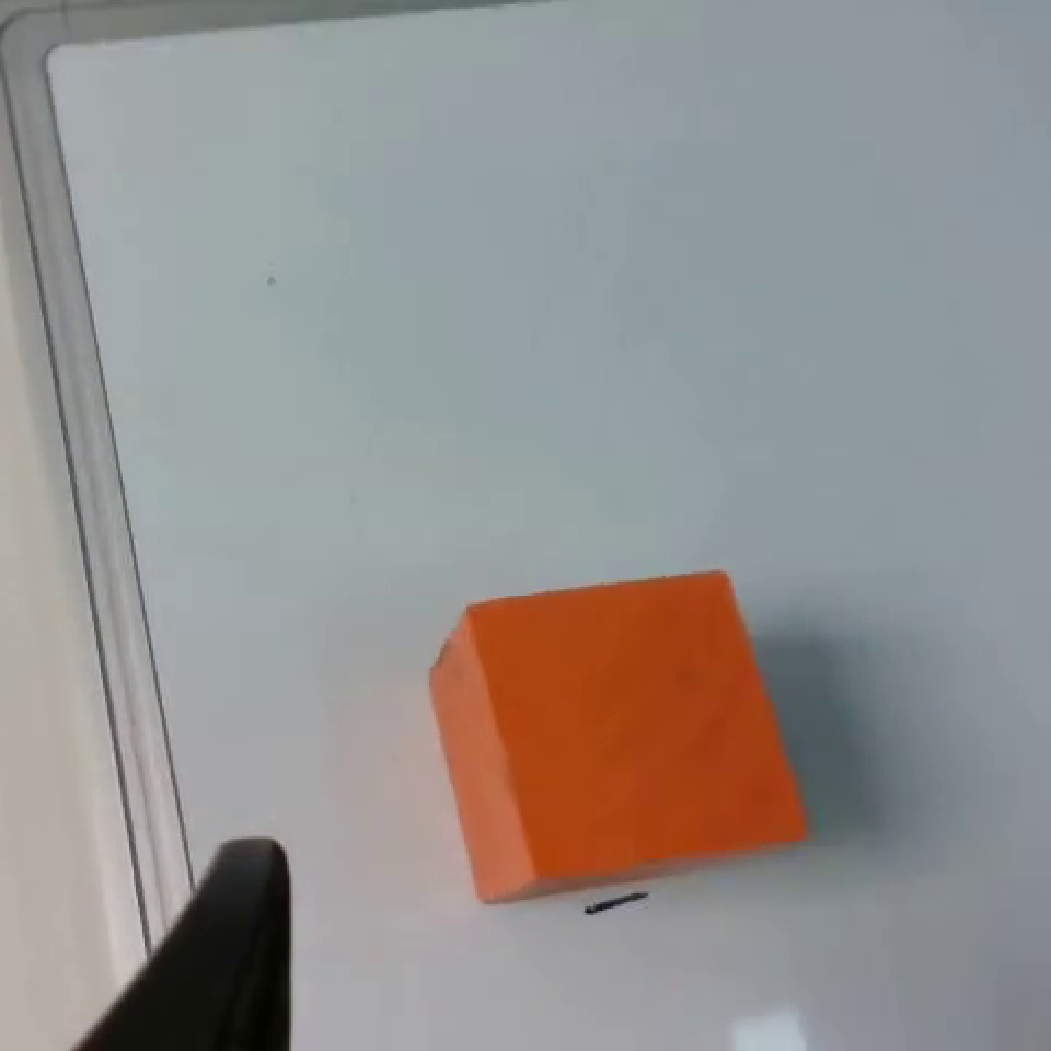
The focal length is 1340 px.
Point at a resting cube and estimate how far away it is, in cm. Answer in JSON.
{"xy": [609, 728], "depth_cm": 23.4}
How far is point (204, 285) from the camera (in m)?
0.316
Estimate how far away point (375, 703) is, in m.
0.284
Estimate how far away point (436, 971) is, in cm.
26.6
